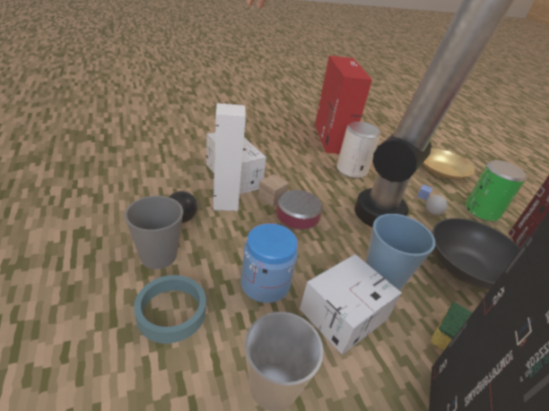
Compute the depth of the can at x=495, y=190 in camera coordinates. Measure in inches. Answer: 28.3
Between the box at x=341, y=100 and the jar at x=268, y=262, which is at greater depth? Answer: box
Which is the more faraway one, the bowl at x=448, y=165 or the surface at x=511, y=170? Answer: bowl at x=448, y=165
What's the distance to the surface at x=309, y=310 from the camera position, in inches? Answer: 19.9
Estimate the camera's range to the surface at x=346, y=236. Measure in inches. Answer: 26.3
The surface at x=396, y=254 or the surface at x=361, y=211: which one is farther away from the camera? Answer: surface at x=361, y=211
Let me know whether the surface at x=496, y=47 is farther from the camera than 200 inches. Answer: no
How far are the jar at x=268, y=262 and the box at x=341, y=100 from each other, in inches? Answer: 19.6
